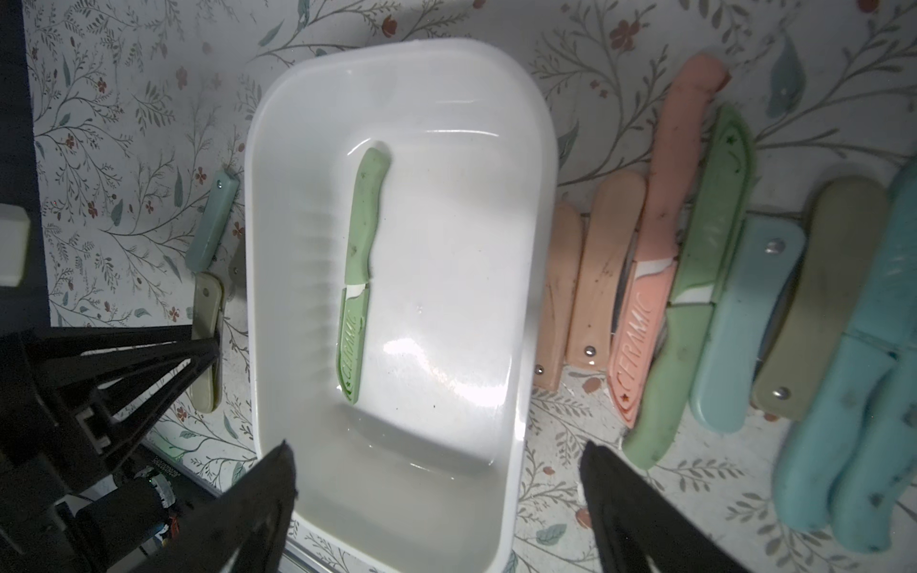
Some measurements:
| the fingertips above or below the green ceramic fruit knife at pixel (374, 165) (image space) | below |
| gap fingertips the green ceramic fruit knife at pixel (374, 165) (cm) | 18 |
